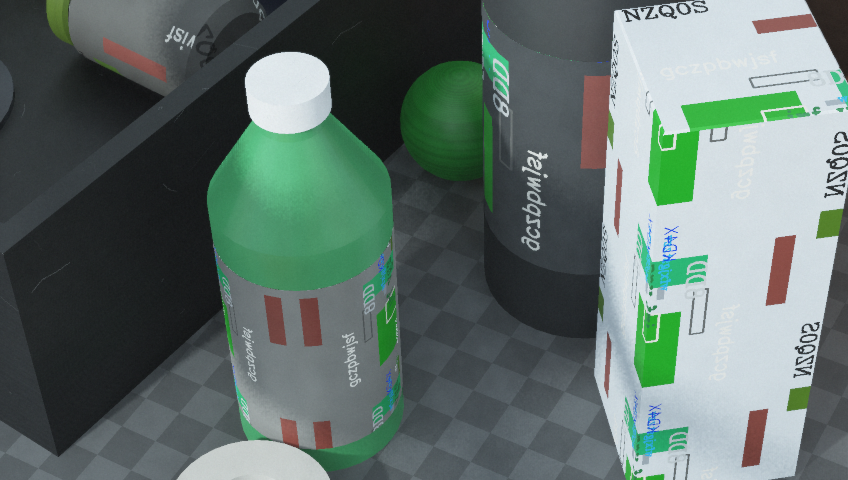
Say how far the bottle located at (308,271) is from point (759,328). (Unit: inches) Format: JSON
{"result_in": 6.6}
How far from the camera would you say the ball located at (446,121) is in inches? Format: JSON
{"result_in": 32.7}
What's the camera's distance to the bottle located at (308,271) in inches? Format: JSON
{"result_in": 26.1}
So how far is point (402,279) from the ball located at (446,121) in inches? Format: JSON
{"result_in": 3.0}
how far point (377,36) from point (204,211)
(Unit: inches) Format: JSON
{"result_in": 4.8}
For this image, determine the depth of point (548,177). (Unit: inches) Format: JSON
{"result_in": 28.9}
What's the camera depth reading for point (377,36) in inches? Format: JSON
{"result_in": 32.6}
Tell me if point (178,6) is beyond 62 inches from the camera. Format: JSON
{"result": false}
